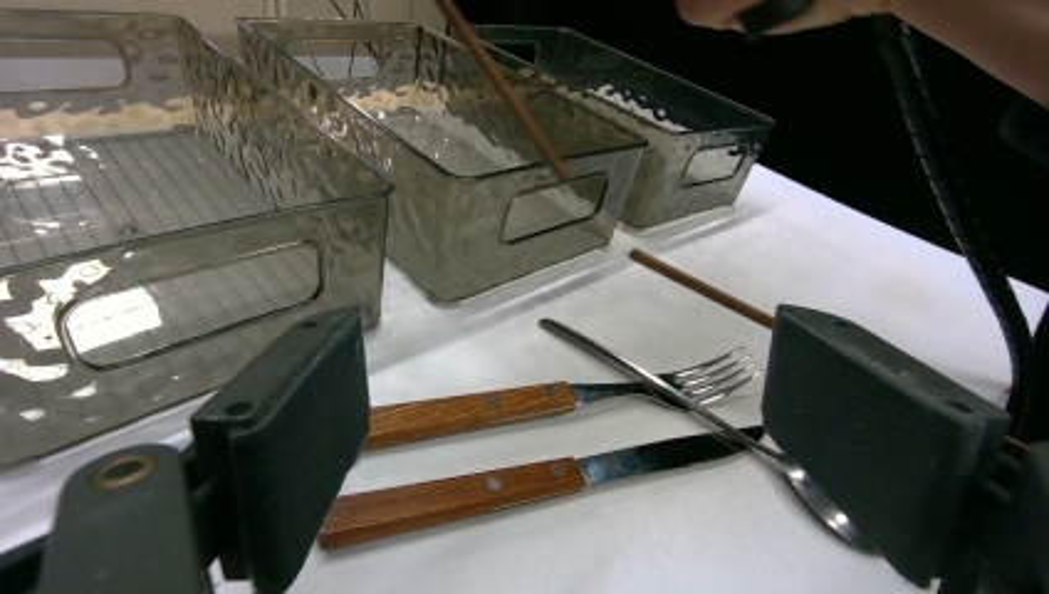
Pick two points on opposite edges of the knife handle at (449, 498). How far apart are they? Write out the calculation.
Physical size ≈ 1.5 cm
Endpoints: (445, 478), (454, 521)
Apparent size = √((454 - 445)² + (521 - 478)²) = 44 px
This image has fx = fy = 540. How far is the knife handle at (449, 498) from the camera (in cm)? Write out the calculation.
Depth = focal length × physical size / apparent size = 540 × 1.5 / 44 = 18.4 cm
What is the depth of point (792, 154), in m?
0.808
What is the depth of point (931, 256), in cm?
47.9
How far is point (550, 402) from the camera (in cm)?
23.5
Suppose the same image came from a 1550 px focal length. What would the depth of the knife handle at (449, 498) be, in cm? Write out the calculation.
Depth = focal length × physical size / apparent size = 1550 × 1.5 / 44 = 52.8 cm
